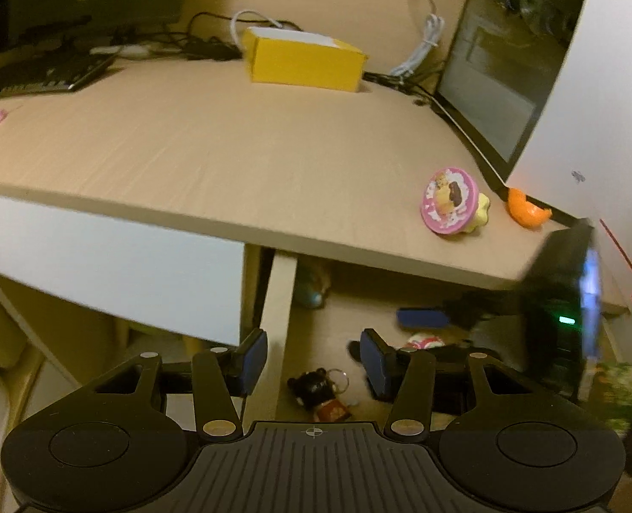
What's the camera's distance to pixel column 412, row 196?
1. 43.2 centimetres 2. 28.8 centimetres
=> 2. 28.8 centimetres
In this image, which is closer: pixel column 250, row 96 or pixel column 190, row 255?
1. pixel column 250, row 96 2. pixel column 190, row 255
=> 2. pixel column 190, row 255
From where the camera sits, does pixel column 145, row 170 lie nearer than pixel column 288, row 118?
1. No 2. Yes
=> 2. Yes
